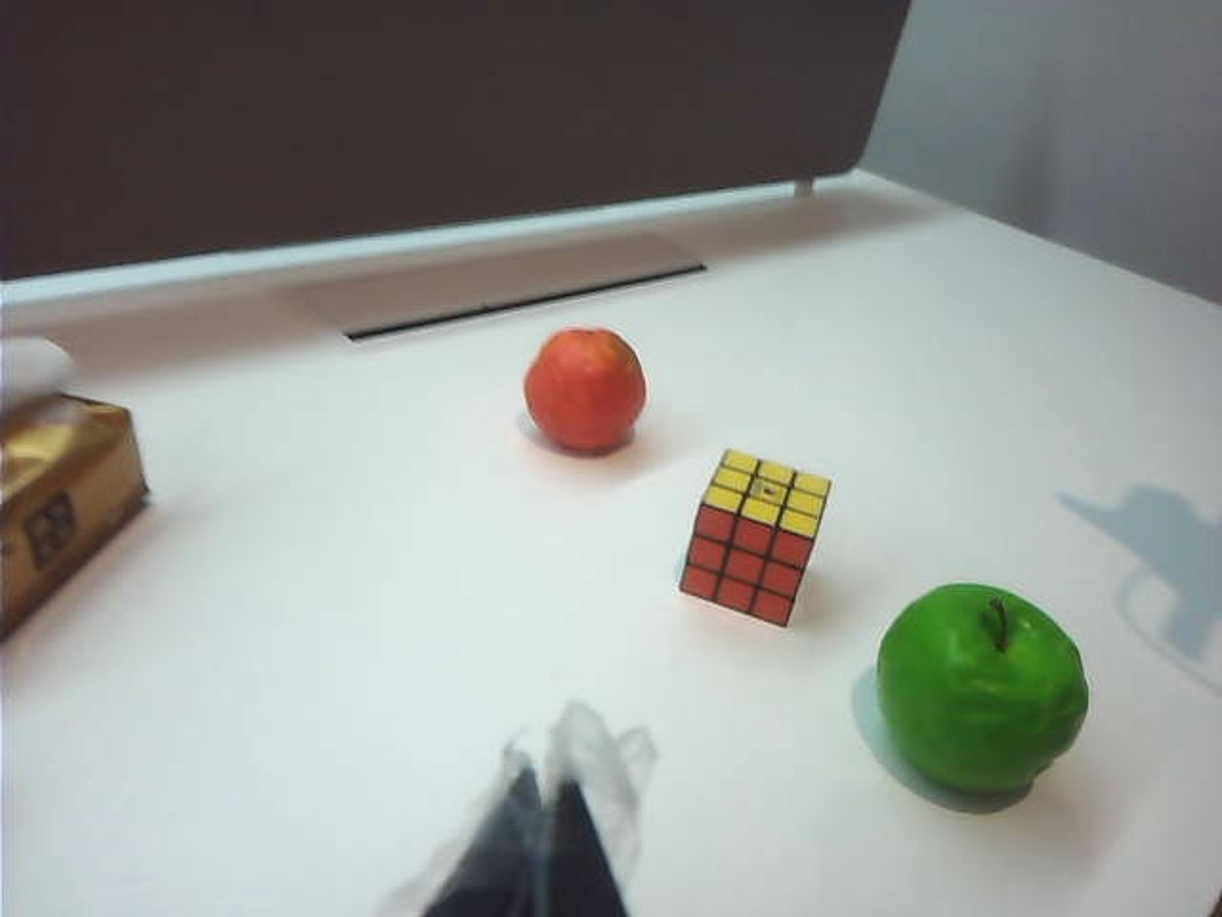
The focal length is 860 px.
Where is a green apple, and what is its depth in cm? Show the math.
Pixel: (984, 690)
Edges: (905, 760), (1049, 617)
Span in the image = sqrt((1049 - 905)^2 + (760 - 617)^2) = 203 px
Real span ≈ 8.4 cm
Depth = focal length * real span / span in the image = 860 * 8.4 / 203 = 35.6 cm
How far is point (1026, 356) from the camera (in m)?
0.771
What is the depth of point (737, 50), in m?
0.872
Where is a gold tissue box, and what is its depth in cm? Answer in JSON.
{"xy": [58, 505], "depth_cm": 37.0}
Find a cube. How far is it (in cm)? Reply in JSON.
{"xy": [758, 537], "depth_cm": 41.1}
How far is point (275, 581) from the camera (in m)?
0.406
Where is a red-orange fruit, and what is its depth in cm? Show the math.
Pixel: (587, 388)
Edges: (524, 391), (646, 391)
Span in the image = 646 - 524 = 122 px
Real span ≈ 7.3 cm
Depth = focal length * real span / span in the image = 860 * 7.3 / 122 = 51.5 cm
